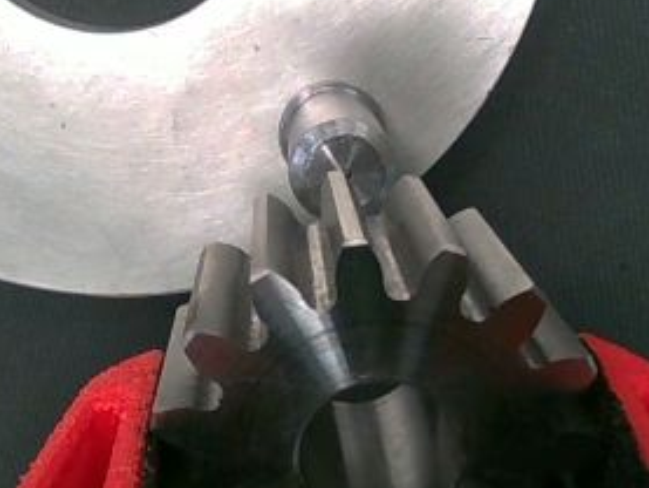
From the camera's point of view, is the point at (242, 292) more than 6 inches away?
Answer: No
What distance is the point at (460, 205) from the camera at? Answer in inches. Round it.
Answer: 6 inches
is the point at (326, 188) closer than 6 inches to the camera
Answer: Yes
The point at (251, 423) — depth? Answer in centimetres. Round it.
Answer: 8 centimetres
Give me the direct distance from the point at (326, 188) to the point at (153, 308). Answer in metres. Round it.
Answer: 0.07 metres
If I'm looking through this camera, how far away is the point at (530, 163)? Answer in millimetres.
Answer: 149 millimetres
